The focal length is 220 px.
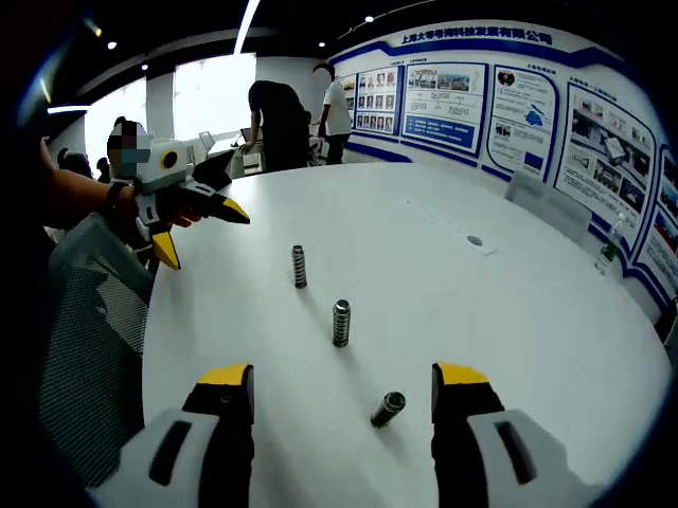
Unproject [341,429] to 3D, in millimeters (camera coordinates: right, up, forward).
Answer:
(-1, -138, 147)

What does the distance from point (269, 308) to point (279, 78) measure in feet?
14.947

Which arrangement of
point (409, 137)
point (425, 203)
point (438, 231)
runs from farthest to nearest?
point (409, 137), point (425, 203), point (438, 231)

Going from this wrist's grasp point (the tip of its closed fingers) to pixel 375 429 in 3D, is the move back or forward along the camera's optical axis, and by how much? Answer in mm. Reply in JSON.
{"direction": "forward", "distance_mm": 22}

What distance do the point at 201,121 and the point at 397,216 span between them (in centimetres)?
421.7

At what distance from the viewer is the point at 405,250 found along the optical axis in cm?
36.9

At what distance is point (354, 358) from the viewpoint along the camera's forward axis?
0.679 feet

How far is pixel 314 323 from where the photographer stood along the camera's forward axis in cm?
24.0

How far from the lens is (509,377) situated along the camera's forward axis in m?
0.174

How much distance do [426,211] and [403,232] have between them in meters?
0.153

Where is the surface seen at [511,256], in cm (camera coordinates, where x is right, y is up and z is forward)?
(35.5, 1.2, 37.8)

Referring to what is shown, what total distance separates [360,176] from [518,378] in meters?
0.739

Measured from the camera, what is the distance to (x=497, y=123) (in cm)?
134.4

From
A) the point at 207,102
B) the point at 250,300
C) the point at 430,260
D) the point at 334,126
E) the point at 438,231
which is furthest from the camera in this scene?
the point at 207,102

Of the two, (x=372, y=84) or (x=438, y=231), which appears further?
(x=372, y=84)

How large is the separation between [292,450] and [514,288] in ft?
1.258

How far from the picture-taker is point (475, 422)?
45 millimetres

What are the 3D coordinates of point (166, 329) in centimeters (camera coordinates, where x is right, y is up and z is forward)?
(-21.8, -8.4, 20.5)

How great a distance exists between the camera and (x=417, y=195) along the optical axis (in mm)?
621

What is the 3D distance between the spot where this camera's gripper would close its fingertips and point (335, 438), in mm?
83

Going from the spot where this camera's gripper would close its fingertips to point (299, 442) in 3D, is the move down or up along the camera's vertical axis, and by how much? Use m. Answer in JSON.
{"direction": "down", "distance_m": 0.083}

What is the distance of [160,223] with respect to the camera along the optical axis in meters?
0.191

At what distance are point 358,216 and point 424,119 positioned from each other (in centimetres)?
236.7

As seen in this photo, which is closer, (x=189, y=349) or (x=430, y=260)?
(x=189, y=349)

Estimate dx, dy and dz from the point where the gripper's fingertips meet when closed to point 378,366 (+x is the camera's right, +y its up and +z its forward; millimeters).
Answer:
(30, -40, 74)

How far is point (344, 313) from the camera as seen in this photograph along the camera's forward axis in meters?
0.190

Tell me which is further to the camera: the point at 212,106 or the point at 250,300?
the point at 212,106
